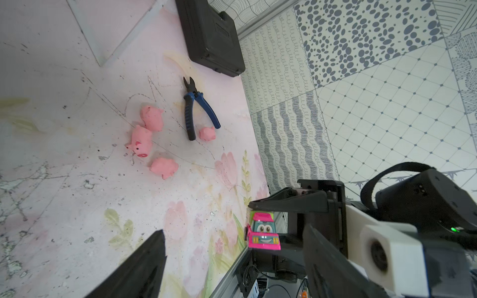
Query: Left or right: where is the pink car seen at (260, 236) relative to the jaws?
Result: right
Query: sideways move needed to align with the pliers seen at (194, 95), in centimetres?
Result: 10.3 left
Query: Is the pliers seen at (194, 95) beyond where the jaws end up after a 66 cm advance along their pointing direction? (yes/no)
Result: No
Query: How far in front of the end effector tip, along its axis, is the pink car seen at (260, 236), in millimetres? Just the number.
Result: 41
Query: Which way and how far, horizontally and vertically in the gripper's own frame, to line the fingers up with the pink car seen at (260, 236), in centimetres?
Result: 2.4 right, then 5.4 down
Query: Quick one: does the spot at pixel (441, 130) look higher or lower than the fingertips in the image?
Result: Higher
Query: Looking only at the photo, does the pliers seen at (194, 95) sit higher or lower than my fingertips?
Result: Higher
